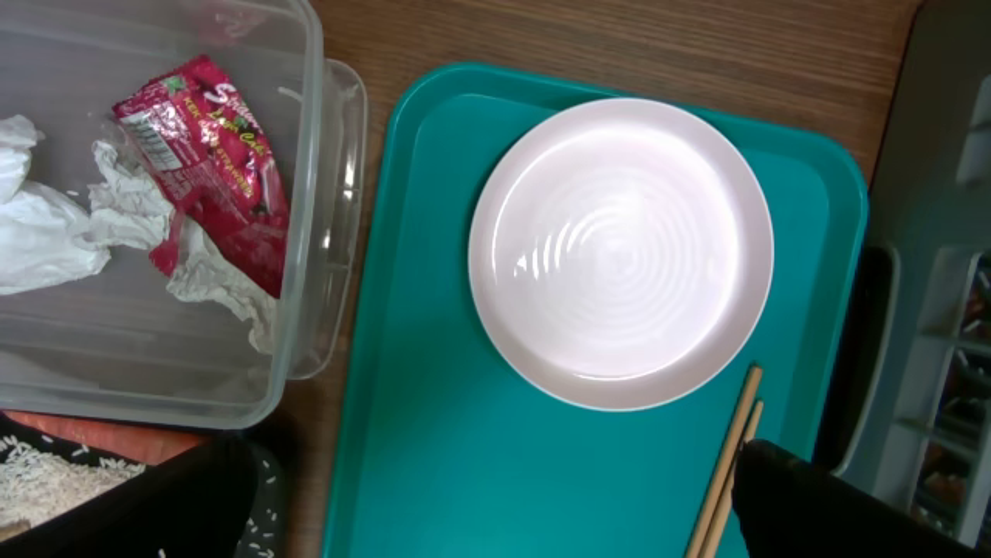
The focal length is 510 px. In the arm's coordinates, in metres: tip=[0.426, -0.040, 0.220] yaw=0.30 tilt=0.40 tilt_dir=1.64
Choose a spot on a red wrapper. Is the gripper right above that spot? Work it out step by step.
Red wrapper: pixel (188, 121)
Where the gripper would land: (462, 309)
Gap right in the image ≈ -0.149 m
Gap up in the image ≈ 0.106 m
Image right, in the arm's axes = (cos(yaw), sin(yaw)) = (cos(0.30), sin(0.30)) = (0.955, 0.296)
Image up, in the arm's axes = (-sin(yaw), cos(yaw)) = (-0.296, 0.955)
Move = gap right × image right + gap up × image up = -0.149 × (0.955, 0.296) + 0.106 × (-0.296, 0.955) = (-0.174, 0.057) m
Target = tip + move = (0.426, -0.040) + (-0.174, 0.057) = (0.252, 0.017) m
Length of the move = √((-0.174)² + 0.057²) = 0.183 m
Lined up (within 0.02 m)? 0.183 ≥ 0.02, so no
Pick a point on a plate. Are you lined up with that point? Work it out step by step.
Plate: pixel (621, 242)
Where the gripper would land: (462, 309)
Gap right in the image ≈ 0.100 m
Gap up in the image ≈ 0.042 m
Image right, in the arm's axes = (cos(yaw), sin(yaw)) = (cos(0.30), sin(0.30)) = (0.955, 0.296)
Image up, in the arm's axes = (-sin(yaw), cos(yaw)) = (-0.296, 0.955)
Move = gap right × image right + gap up × image up = 0.100 × (0.955, 0.296) + 0.042 × (-0.296, 0.955) = (0.083, 0.070) m
Target = tip + move = (0.426, -0.040) + (0.083, 0.070) = (0.509, 0.030) m
Length of the move = √(0.083² + 0.070²) = 0.109 m
Lined up (within 0.02 m)? 0.109 ≥ 0.02, so no
